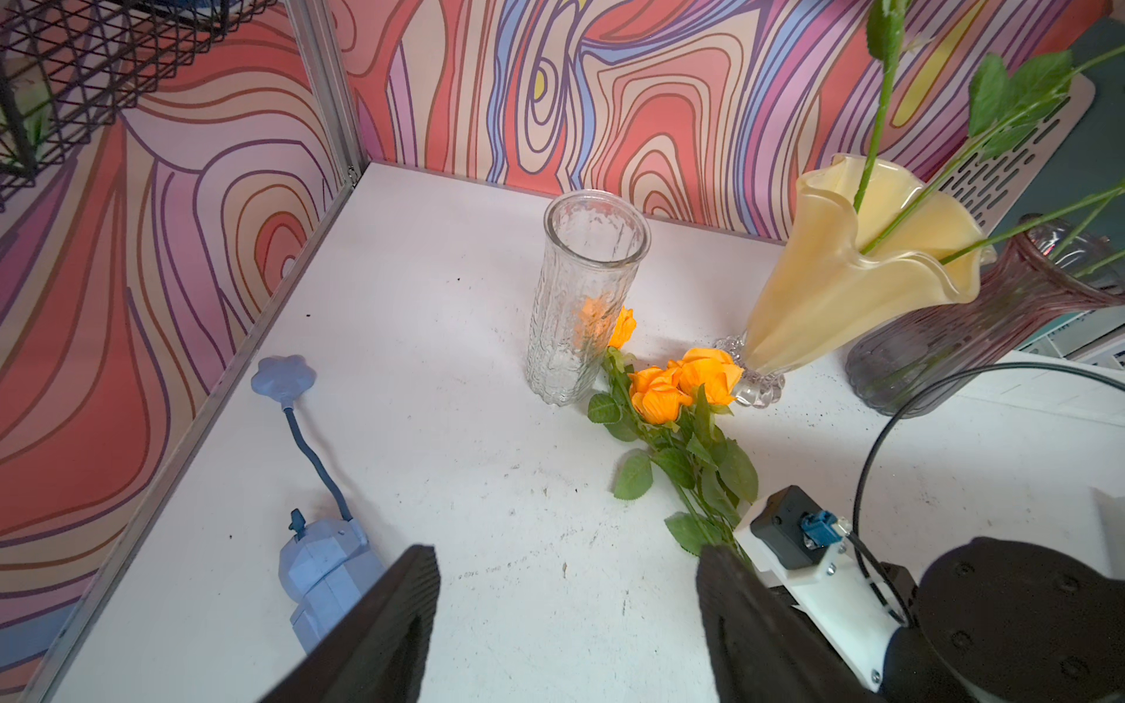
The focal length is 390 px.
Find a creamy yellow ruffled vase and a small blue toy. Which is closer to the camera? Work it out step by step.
Creamy yellow ruffled vase: pixel (834, 291), depth ~ 30.4 cm
Small blue toy: pixel (330, 569), depth ~ 26.5 cm
Depths: 26.5 < 30.4
Answer: small blue toy
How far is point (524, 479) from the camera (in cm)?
36.9
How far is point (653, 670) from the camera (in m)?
0.306
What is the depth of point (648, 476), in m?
0.384
